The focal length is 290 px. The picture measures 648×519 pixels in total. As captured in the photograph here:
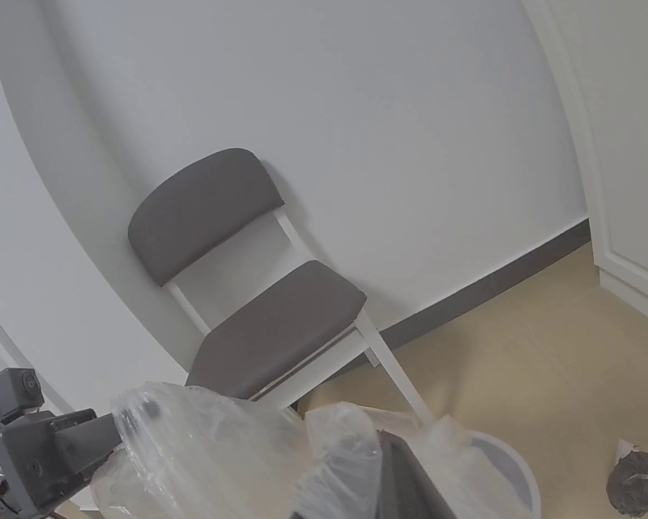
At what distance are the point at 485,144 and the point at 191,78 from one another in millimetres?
810

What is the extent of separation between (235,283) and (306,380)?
48.8cm

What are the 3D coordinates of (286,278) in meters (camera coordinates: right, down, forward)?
(-0.094, 0.047, 0.721)

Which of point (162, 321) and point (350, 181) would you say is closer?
point (162, 321)

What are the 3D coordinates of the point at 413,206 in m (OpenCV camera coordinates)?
(0.245, -0.149, 0.772)

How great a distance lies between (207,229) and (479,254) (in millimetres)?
773

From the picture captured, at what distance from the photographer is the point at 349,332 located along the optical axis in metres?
0.449

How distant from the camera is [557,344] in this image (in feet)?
1.834

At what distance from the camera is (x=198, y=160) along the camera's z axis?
75.0cm

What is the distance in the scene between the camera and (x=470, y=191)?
0.745m

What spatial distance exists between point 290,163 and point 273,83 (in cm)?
21.1

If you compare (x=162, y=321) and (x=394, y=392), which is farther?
(x=394, y=392)

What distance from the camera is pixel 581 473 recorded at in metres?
0.297

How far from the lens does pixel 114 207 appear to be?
0.688 metres

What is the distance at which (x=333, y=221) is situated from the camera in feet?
2.615

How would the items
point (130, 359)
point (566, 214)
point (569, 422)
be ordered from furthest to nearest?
point (566, 214)
point (130, 359)
point (569, 422)

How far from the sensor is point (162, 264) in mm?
682

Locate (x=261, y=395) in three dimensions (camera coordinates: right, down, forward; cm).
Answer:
(-10.3, 21.0, 42.0)

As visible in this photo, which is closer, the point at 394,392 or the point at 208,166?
the point at 208,166

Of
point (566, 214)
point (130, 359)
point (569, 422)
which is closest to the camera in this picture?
point (569, 422)

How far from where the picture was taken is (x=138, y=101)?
0.694 meters

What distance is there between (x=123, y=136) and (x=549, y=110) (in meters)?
1.231

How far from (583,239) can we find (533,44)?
66.1cm
